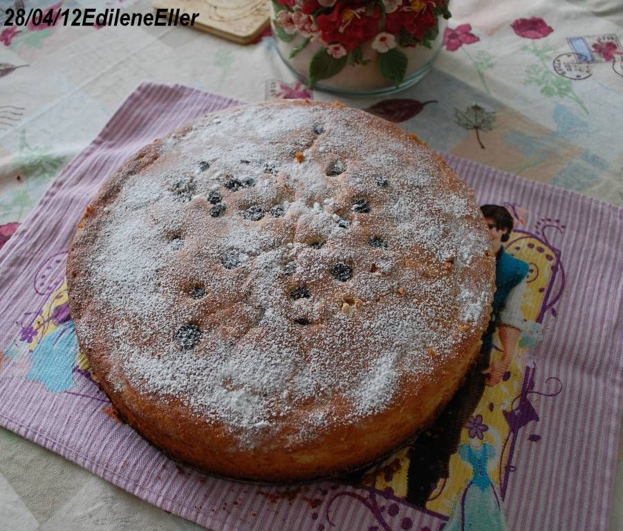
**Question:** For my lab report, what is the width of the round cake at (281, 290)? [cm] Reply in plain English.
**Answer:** Around 26 cm, I'd say.

